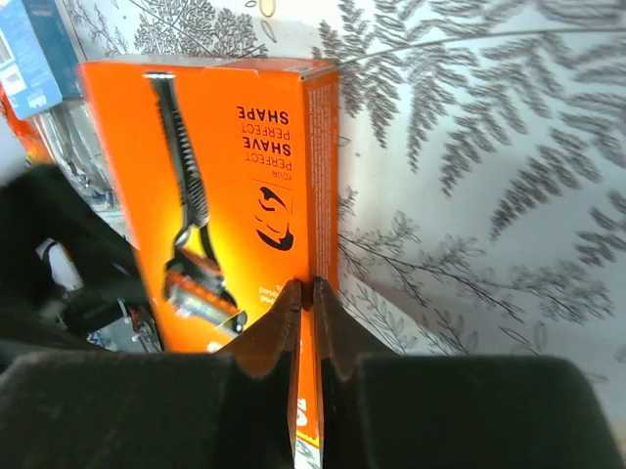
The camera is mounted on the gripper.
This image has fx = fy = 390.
Query: Please identify which of the spot at (199, 68) and the spot at (42, 256) is nearest the camera.
Result: The spot at (199, 68)
Query: distance from the spot at (600, 139) to the spot at (199, 68) (centimeters)?
Result: 11.1 cm
Query: By how much does the camera's distance to the spot at (116, 244) exceed its distance to the spot at (347, 191) (centimeters)?
Result: 9.7 cm
Query: How far away does the spot at (259, 324) sit from the point where this was shot (centimeters)?
Result: 9.8 cm
